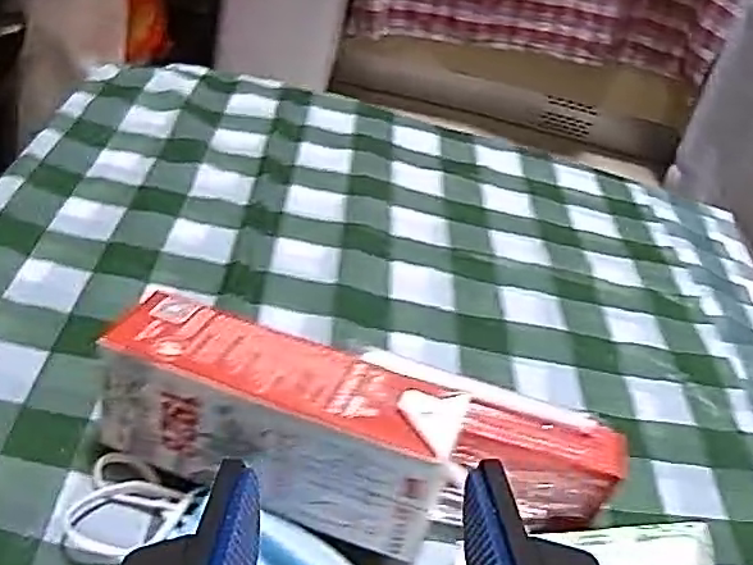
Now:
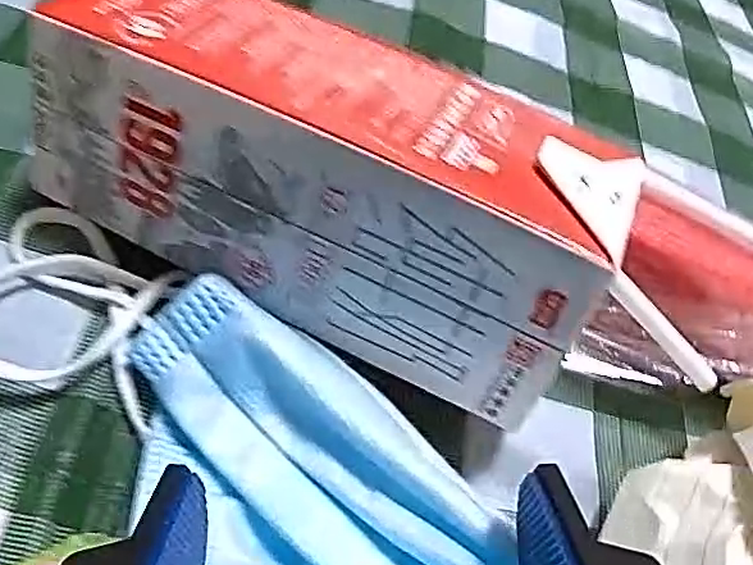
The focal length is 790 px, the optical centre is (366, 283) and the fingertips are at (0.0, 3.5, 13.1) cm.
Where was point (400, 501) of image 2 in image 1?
out of view
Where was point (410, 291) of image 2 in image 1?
[336, 487]
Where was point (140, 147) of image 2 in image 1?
[172, 418]
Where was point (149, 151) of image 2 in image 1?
[177, 420]
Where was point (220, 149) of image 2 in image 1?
[220, 417]
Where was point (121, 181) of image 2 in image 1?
[162, 437]
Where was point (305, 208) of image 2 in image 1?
[271, 446]
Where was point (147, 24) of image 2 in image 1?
[169, 345]
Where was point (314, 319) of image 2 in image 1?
[284, 508]
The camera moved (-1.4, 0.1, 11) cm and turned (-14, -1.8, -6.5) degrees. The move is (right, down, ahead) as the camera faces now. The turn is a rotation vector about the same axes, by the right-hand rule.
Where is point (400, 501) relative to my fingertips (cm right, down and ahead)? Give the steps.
Same point in image 1: out of view, so can't triangulate
Estimated depth ≈ 13.1 cm
Right of the camera = (x - centre x) * depth / focal length = (400 - 366) * 13.1 / 790 = 0.6 cm
Down from the camera = (y - centre y) * depth / focal length = (501 - 283) * 13.1 / 790 = 3.6 cm
Offset = (right, down, depth) - fingertips = (0.6, 3.6, 13.1) - (0.0, 3.5, 13.1) = (0.6, 0.1, 0.0) cm
Would the fingertips close on that exact spot? yes
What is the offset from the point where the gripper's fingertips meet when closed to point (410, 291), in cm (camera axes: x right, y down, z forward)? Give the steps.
Same point in image 1: (336, 487)
Lens distortion: too large to triangulate
Estimated depth ≈ 13.9 cm
Right of the camera = (x - centre x) * depth / focal length = (410 - 366) * 13.9 / 790 = 0.8 cm
Down from the camera = (y - centre y) * depth / focal length = (291 - 283) * 13.9 / 790 = 0.1 cm
Offset = (right, down, depth) - fingertips = (0.8, 0.1, 13.9) - (0.0, 3.5, 13.1) = (0.8, -3.4, 0.8) cm
Would the fingertips close on that exact spot? no
